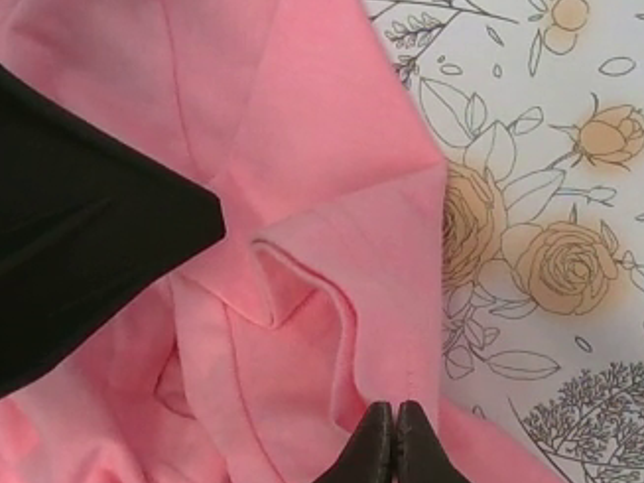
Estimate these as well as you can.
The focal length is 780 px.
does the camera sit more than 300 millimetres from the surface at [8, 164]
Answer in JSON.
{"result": false}
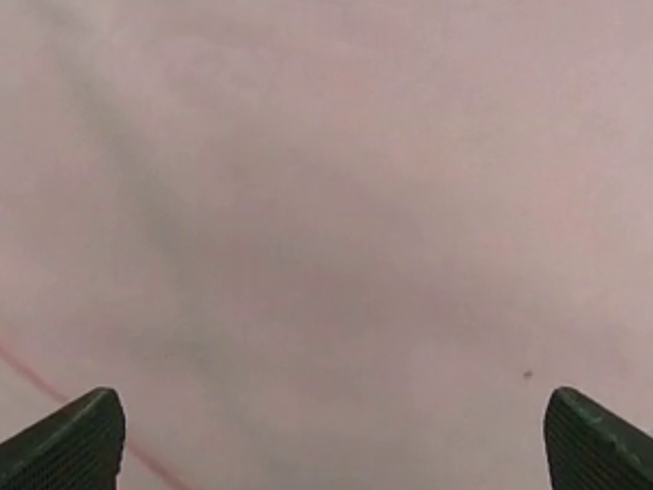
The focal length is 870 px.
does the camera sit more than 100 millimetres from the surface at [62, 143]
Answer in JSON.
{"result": true}
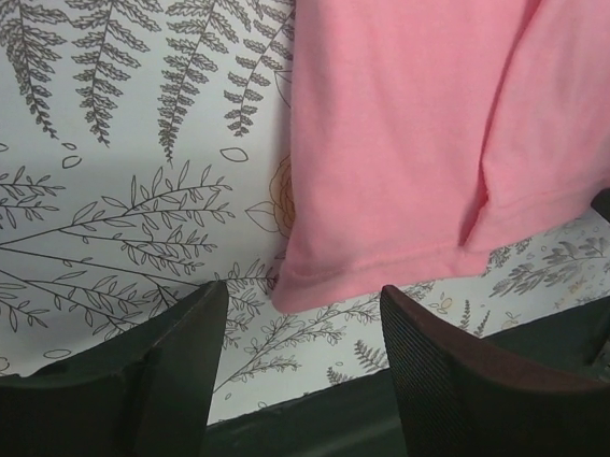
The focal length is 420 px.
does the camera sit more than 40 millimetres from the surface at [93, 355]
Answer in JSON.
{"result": true}
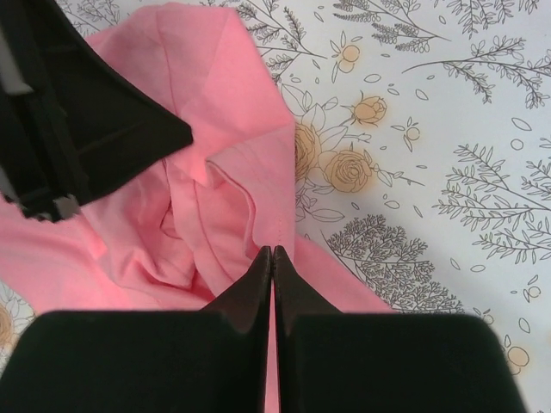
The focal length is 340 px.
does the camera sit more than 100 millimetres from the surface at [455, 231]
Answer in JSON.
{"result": true}
